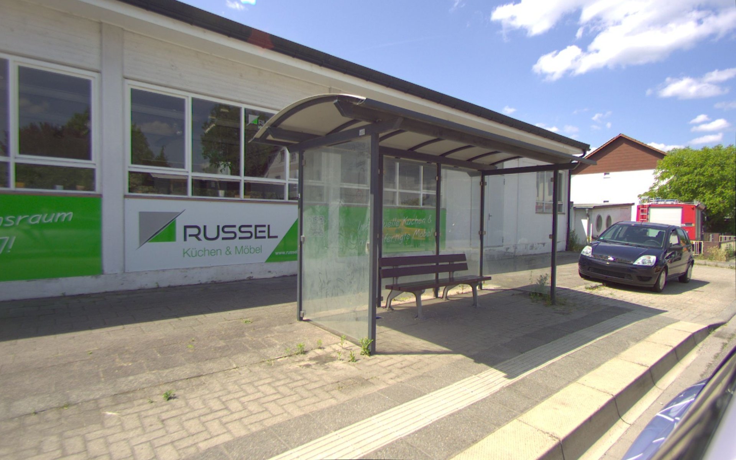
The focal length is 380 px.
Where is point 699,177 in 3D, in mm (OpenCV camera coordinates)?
(25558, -3518, 28952)

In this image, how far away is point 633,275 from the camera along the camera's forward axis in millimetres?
8196

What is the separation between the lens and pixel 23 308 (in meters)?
5.05

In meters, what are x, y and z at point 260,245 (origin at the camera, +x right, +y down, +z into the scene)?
(-2.17, 0.39, 8.01)

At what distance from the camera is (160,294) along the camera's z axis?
6.20 m

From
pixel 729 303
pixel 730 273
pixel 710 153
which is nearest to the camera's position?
pixel 729 303

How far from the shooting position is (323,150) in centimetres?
451

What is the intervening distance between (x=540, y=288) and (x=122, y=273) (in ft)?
23.9

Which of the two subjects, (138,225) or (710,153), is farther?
(710,153)

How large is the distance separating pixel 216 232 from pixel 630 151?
40.8 metres

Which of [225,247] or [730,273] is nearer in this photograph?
[225,247]

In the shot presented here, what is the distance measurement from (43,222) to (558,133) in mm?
16173

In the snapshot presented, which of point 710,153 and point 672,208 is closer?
point 672,208

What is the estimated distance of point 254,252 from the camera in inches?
315

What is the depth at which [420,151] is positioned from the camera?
613 centimetres

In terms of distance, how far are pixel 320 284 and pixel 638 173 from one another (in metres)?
39.2

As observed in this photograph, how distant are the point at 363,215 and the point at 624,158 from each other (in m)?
37.0

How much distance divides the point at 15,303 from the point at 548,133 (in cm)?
1591

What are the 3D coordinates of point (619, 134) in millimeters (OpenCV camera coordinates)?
(24591, -8428, 36483)

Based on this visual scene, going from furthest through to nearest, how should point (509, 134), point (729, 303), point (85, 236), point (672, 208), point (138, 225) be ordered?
point (672, 208) > point (729, 303) > point (138, 225) > point (85, 236) > point (509, 134)

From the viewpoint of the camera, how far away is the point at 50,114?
1123cm

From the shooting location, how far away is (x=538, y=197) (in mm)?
16476

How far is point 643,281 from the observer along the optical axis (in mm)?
8074
